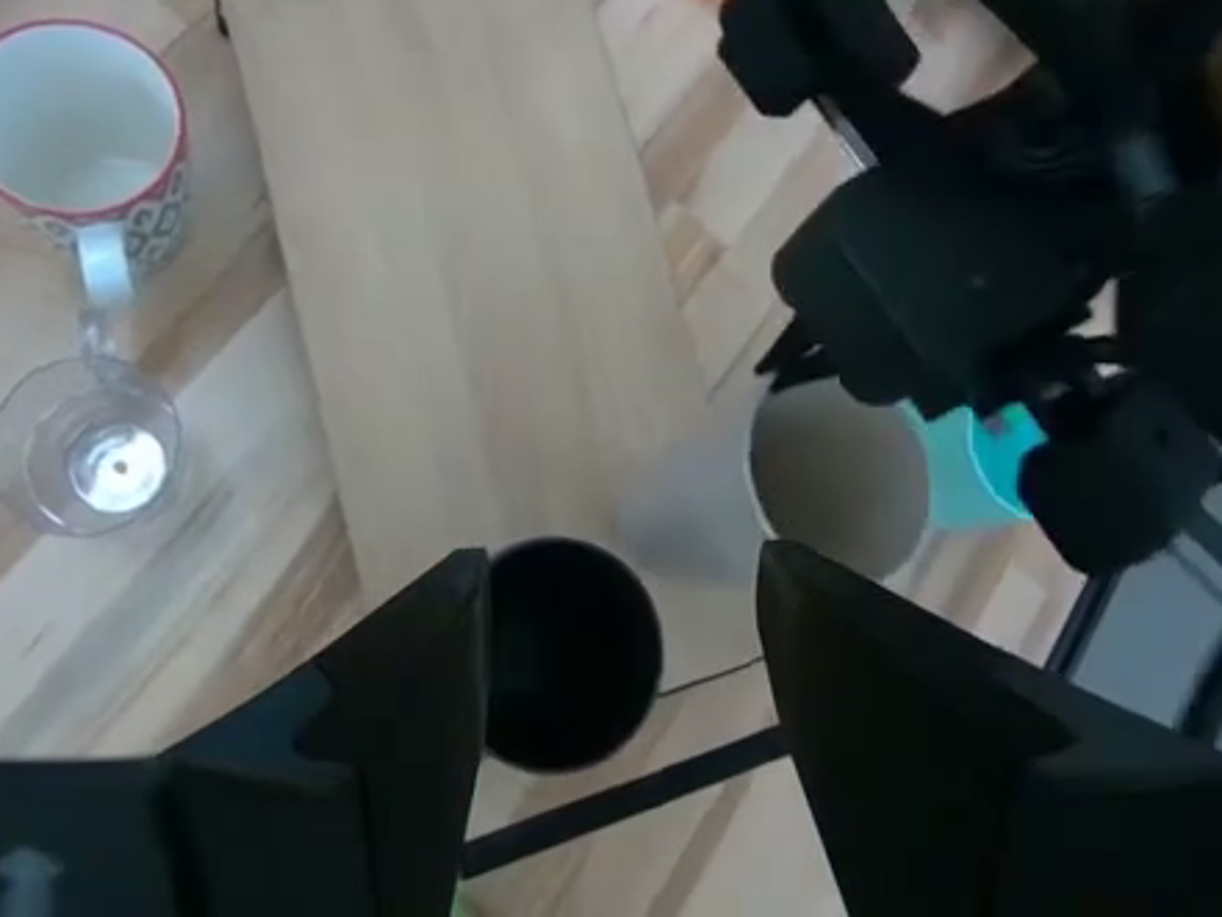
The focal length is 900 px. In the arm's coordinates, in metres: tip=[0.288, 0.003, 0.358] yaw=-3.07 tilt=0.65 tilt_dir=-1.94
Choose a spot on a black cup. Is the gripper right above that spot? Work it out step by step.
Black cup: at (574, 621)
Going straight down, the gripper lands at: (334, 624)
Offset right in the picture ≈ 0.071 m
Offset up in the picture ≈ 0.000 m
Picture right, in the arm's axes = (cos(yaw), sin(yaw)) = (cos(-3.07), sin(-3.07)) = (-0.997, -0.072)
Picture up, in the arm's axes = (-sin(yaw), cos(yaw)) = (0.072, -0.997)
Move = offset right · picture right + offset up · picture up = 0.071 · (-0.997, -0.072) + 0.000 · (0.072, -0.997) = (-0.071, -0.005) m
New position = tip + move = (0.288, 0.003) + (-0.071, -0.005) = (0.217, -0.002) m
Distance to move = √((-0.071)² + (-0.005)²) = 0.071 m
Lined up (within 0.02 m)? 0.071 ≥ 0.02, so no
